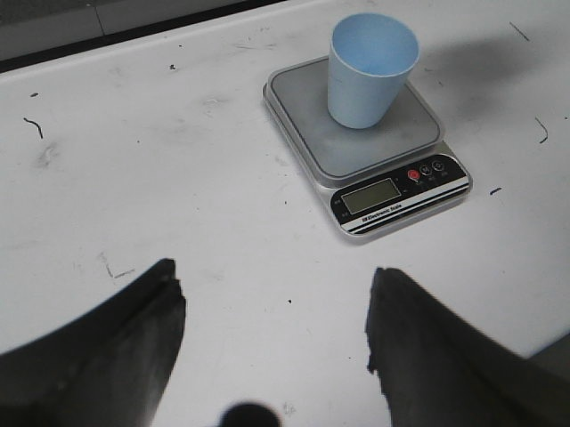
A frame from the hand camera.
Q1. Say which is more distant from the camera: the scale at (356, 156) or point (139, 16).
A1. point (139, 16)

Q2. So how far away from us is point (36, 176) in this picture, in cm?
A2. 41.6 centimeters

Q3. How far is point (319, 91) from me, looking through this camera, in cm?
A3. 44.5 centimeters

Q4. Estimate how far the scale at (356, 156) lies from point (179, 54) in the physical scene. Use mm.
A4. 252 millimeters

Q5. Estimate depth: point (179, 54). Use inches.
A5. 20.2 inches

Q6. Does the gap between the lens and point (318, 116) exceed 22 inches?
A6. no

